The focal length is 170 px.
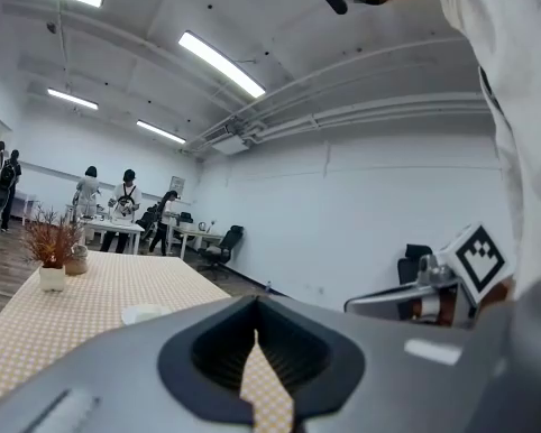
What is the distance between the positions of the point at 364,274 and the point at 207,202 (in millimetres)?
4123

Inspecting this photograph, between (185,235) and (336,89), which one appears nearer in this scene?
(336,89)

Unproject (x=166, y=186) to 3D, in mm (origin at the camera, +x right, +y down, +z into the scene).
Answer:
(-3068, -885, 4417)

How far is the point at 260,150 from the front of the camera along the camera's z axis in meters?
3.615

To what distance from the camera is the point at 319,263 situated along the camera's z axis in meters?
2.428

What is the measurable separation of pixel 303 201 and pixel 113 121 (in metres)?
4.898

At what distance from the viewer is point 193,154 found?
4906mm

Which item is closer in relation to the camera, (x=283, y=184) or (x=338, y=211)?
(x=338, y=211)

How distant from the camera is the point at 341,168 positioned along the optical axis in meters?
2.469

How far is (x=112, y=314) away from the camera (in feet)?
1.083

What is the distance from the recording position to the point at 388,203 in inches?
78.67

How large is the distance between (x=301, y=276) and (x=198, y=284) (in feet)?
6.758

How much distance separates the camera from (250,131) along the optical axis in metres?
3.027

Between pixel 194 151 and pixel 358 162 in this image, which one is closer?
pixel 358 162

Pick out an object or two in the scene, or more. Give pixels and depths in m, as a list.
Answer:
- plate (145, 313): 0.394 m

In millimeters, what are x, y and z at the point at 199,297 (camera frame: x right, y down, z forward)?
(-287, 340, 621)

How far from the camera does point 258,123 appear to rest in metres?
2.916

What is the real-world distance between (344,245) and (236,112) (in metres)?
2.712
